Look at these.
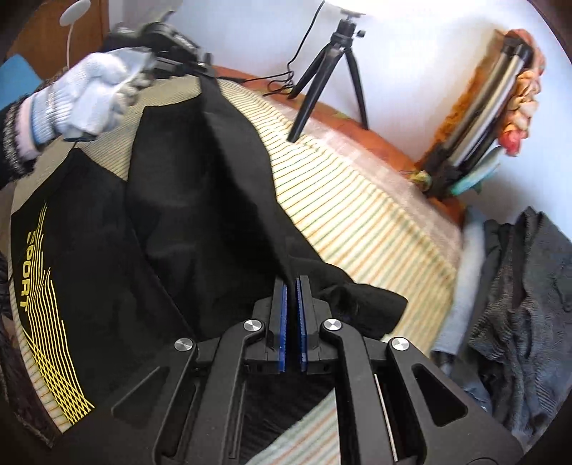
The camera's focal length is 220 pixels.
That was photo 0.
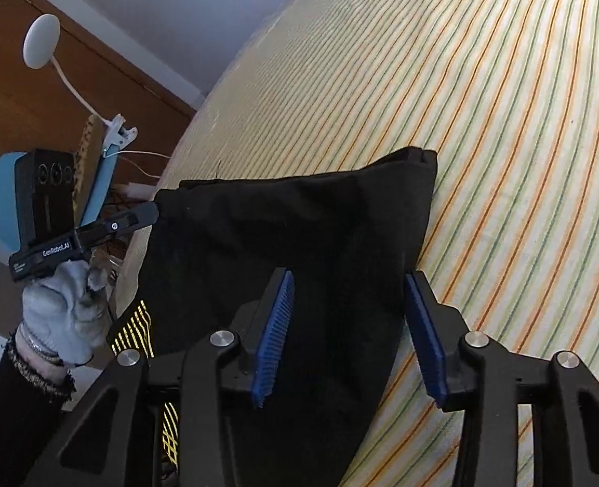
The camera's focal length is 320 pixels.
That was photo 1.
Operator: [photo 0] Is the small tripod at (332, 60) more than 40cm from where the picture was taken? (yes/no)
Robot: no
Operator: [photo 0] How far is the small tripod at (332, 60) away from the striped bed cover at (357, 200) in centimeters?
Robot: 19.5
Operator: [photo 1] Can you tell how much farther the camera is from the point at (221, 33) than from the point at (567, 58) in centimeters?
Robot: 64.0
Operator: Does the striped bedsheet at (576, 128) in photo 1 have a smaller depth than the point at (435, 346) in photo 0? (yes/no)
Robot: yes
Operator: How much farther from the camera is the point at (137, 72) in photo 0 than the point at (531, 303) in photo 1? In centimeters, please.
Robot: 5.1
